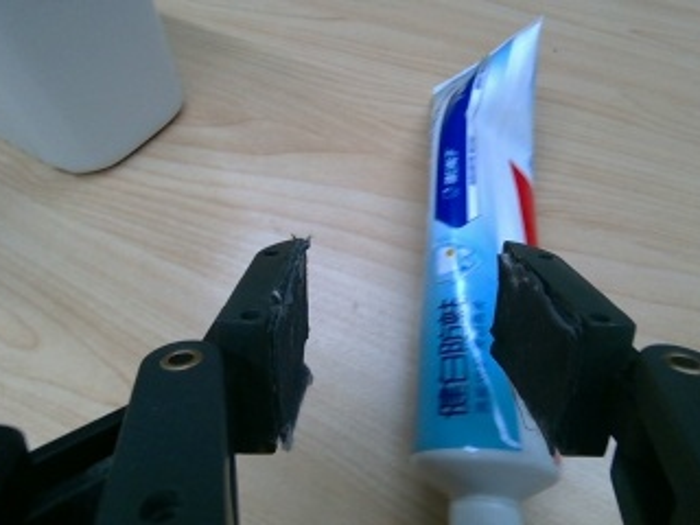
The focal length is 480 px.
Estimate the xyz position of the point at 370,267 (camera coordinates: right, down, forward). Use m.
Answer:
(0.008, 0.002, 0.179)

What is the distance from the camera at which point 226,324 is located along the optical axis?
0.239 ft

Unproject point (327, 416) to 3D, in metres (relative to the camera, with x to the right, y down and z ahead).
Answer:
(-0.007, 0.048, 0.148)

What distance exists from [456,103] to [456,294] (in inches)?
3.19

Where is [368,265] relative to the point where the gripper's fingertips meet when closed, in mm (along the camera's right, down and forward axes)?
(-5, -5, 67)

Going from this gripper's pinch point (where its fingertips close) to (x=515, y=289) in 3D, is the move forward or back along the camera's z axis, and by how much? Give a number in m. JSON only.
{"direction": "back", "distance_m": 0.021}

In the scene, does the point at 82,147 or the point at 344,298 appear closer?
the point at 344,298

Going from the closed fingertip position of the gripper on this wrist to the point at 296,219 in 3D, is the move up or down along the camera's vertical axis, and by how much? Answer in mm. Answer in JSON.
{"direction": "up", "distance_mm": 24}

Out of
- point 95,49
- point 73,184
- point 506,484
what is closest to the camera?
point 506,484

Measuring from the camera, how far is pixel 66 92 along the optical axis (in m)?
0.174

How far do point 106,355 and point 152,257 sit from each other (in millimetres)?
41

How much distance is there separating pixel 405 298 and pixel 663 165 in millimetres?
135

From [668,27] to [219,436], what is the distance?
33.0 centimetres

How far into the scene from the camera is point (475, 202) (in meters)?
0.146

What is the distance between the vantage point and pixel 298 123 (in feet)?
0.738

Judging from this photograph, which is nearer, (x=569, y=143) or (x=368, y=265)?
(x=368, y=265)

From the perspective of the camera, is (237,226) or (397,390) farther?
(237,226)

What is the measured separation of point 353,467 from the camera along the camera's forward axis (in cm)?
14.0

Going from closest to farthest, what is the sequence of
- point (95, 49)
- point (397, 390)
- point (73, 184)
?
point (397, 390), point (95, 49), point (73, 184)

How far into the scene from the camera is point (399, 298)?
171 mm

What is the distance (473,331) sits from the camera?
0.122m

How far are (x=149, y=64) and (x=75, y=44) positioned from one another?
3.3 centimetres

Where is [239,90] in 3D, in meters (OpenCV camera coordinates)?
(-0.055, -0.086, 0.240)

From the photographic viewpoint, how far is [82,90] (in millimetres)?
179

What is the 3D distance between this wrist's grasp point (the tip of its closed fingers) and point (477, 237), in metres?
0.040

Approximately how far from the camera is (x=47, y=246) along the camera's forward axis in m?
0.188
